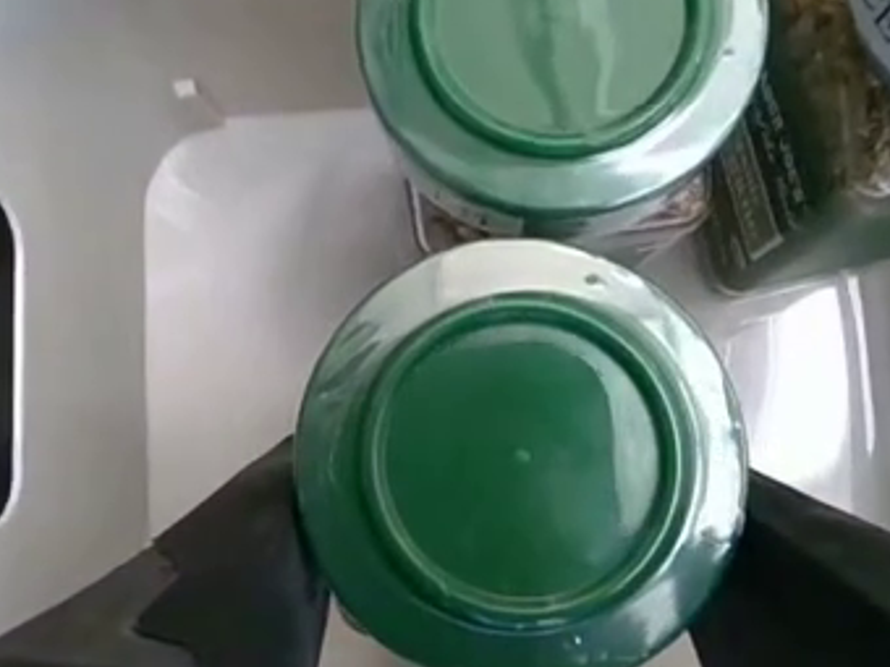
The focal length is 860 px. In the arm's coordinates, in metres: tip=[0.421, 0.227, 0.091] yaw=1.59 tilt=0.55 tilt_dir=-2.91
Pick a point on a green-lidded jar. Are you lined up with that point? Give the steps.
Green-lidded jar: at (524, 464)
Going straight down, the gripper lands at: (502, 473)
Error right in the picture ~ 0.003 m
Error up in the picture ~ 0.000 m
Picture right, in the arm's axes = (cos(yaw), sin(yaw)) = (cos(1.59), sin(1.59)) = (-0.019, 1.000)
Picture up, in the arm's axes = (-sin(yaw), cos(yaw)) = (-1.000, -0.019)
Move = error right * picture right + error up * picture up = 0.003 * (-0.019, 1.000) + 0.000 * (-1.000, -0.019) = (0.000, 0.003) m
Goal = tip + move = (0.421, 0.227) + (0.000, 0.003) = (0.421, 0.230) m
Length of the move = sqrt(0.000**2 + 0.003**2) = 0.003 m
Lined up (within 0.02 m)? 0.003 < 0.02, so yes
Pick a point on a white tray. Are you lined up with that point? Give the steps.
White tray: at (56, 166)
Going straight down, the gripper lands at: (502, 473)
Error right in the picture ~ -0.087 m
Error up in the picture ~ 0.060 m
Picture right, in the arm's axes = (cos(yaw), sin(yaw)) = (cos(1.59), sin(1.59)) = (-0.019, 1.000)
Picture up, in the arm's axes = (-sin(yaw), cos(yaw)) = (-1.000, -0.019)
Move = error right * picture right + error up * picture up = -0.087 * (-0.019, 1.000) + 0.060 * (-1.000, -0.019) = (-0.058, -0.088) m
Goal = tip + move = (0.421, 0.227) + (-0.058, -0.088) = (0.363, 0.139) m
Length of the move = sqrt((-0.058)**2 + (-0.088)**2) = 0.105 m
Lined up (within 0.02 m)? 0.105 >= 0.02, so no
